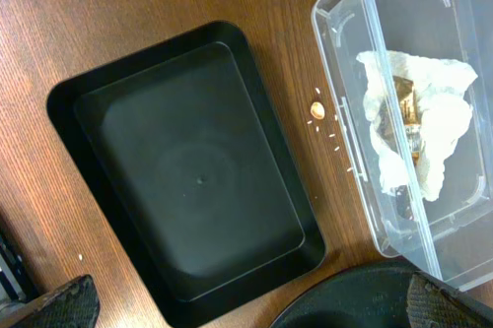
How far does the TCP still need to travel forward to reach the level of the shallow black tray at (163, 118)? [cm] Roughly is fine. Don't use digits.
twenty-five centimetres

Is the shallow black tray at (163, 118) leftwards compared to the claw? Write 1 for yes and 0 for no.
1

